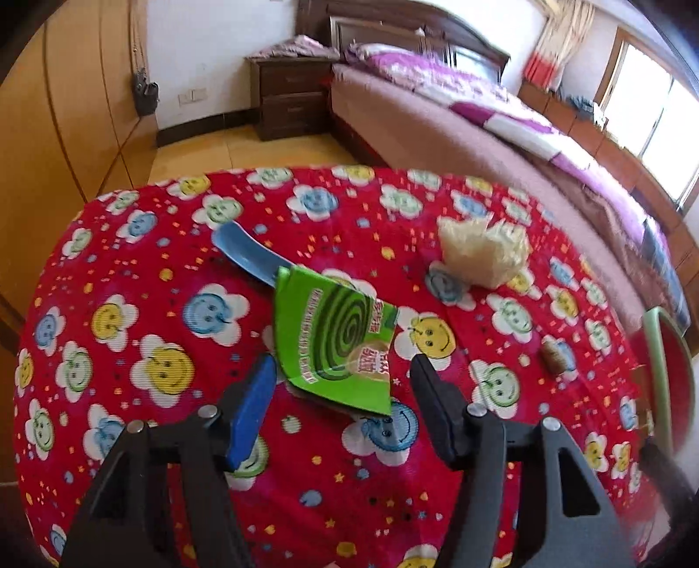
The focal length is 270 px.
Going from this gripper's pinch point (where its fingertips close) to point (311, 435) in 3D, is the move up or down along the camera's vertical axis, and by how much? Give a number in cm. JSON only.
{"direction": "down", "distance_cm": 3.1}

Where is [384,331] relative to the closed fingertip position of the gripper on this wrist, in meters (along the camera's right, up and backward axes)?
(0.019, 0.014, -0.002)

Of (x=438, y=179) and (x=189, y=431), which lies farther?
(x=438, y=179)

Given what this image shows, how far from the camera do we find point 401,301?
0.156 metres

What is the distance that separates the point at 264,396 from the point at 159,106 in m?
1.861

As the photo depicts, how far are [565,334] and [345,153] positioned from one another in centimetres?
141.5

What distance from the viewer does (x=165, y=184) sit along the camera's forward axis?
192mm

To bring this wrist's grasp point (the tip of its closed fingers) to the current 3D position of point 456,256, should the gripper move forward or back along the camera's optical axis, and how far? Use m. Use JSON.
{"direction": "forward", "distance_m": 0.022}

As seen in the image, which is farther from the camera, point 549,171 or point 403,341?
point 549,171

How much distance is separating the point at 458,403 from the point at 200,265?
0.156 meters

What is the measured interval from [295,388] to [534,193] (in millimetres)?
743

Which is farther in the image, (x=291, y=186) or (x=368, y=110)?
(x=368, y=110)

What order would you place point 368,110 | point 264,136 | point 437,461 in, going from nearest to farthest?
point 437,461 < point 368,110 < point 264,136

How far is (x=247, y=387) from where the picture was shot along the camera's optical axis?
86 millimetres

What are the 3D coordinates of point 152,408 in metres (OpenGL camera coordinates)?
(-0.097, -0.060, -0.099)

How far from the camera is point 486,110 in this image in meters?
0.770

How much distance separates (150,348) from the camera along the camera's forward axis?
116mm

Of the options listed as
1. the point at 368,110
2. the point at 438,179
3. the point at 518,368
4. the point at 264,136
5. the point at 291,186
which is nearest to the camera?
the point at 518,368

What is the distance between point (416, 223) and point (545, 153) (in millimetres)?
822

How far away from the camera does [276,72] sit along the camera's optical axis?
3.336ft

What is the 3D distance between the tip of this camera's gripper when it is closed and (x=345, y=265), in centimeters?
6.0

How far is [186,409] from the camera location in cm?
10.3

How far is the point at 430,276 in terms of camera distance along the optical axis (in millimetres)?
170

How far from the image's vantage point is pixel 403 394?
125mm

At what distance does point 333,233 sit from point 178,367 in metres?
0.127

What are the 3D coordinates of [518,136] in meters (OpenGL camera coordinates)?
(0.592, 0.525, -0.675)

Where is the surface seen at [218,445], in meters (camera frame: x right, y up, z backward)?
(-0.037, -0.045, -0.062)
